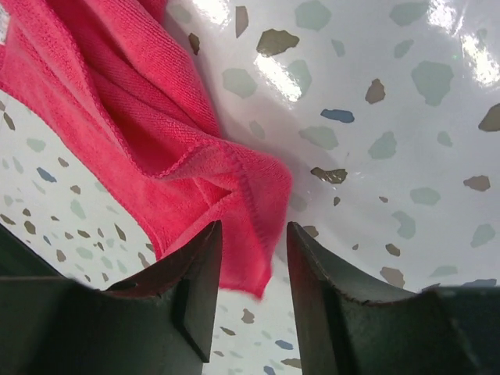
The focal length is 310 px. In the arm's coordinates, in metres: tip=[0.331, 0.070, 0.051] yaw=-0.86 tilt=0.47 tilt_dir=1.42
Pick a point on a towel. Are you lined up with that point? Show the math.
Towel: at (96, 66)
Spot straight below the gripper: (264, 209)
Error right in the image ≈ -0.098 m
Error up in the image ≈ 0.066 m
Image right, in the arm's axes = (cos(yaw), sin(yaw)) = (cos(-0.86), sin(-0.86)) = (0.652, -0.758)
Image up, in the arm's axes = (-sin(yaw), cos(yaw)) = (0.758, 0.652)
Move = error right × image right + error up × image up = -0.098 × (0.652, -0.758) + 0.066 × (0.758, 0.652) = (-0.014, 0.117) m
New position = tip + move = (0.331, 0.070) + (-0.014, 0.117) = (0.317, 0.187) m
Distance to move = √((-0.014)² + 0.117²) = 0.118 m
Lined up (within 0.02 m)? 0.118 ≥ 0.02, so no
